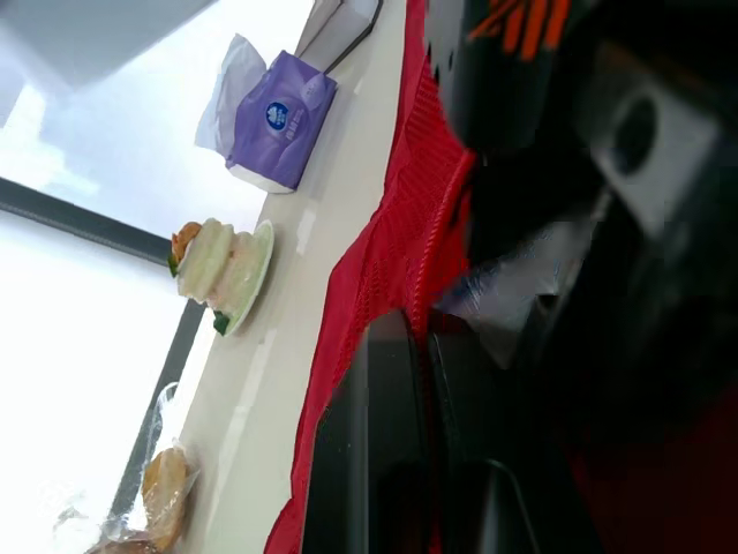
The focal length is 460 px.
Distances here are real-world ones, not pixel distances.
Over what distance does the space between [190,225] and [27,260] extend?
379 millimetres

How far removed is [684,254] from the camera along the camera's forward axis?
62 mm

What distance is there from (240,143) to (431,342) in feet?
1.307

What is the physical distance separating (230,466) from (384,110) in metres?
0.275

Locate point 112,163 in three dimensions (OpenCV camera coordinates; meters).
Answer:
(-0.391, -0.171, 0.678)

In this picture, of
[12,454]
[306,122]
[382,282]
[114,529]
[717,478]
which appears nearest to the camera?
[717,478]

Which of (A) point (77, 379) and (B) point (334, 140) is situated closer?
(B) point (334, 140)

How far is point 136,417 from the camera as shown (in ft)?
2.115

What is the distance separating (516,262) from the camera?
3.78 inches

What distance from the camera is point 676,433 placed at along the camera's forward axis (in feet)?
0.273

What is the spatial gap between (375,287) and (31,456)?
67.4 cm

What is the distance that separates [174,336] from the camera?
2.211 feet

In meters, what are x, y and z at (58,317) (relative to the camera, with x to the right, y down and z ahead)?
(-0.438, 0.057, 0.628)

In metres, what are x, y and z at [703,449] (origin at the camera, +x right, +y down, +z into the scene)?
(0.066, 0.034, 0.090)

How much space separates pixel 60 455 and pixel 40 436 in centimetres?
3.5

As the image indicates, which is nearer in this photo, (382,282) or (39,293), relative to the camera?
(382,282)

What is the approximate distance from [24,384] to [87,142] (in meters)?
0.352

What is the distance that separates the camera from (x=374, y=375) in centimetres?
6.7

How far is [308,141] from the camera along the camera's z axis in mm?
445

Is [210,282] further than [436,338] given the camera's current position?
Yes

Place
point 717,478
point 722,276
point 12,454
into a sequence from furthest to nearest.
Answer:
point 12,454 > point 717,478 > point 722,276

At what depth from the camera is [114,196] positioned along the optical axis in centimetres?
68.2

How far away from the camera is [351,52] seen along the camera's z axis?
1.532 ft
